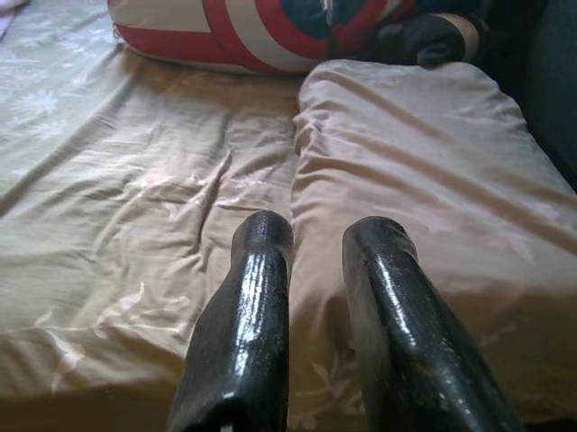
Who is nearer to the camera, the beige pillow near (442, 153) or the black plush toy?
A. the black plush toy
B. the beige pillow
B
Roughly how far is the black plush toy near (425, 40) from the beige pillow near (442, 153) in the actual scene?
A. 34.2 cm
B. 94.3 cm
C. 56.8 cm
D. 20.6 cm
A
